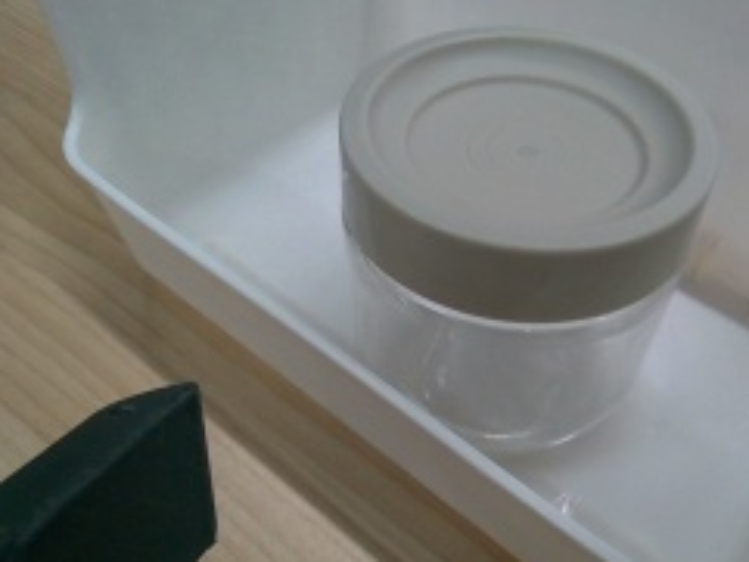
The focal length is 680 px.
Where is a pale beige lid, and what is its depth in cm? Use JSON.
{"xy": [529, 153], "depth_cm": 14.4}
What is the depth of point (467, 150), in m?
0.14
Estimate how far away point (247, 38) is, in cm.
22.9
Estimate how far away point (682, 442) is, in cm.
19.8
